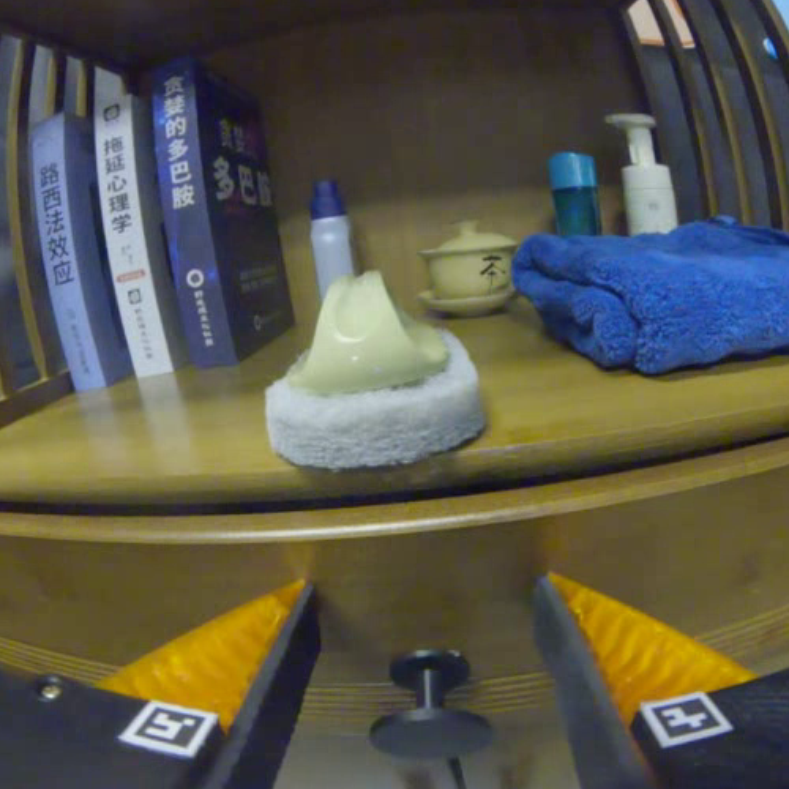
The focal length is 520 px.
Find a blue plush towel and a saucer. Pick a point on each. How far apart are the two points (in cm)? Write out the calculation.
Blue plush towel: pixel (665, 300), depth ~ 18.4 cm
Saucer: pixel (489, 300), depth ~ 37.8 cm
Gap in the image plane ~ 6.0 cm
Depth gap = 37.8 - 18.4 = 19.4 cm
Straight-line distance = sqrt(gap in the image plane**2 + depth gap**2) = sqrt(6.0**2 + 19.4**2) = 20.3 cm
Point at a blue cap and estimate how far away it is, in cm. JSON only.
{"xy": [575, 174], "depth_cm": 36.3}
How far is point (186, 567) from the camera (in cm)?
13.8
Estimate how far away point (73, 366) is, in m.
0.326
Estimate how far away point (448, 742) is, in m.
0.109
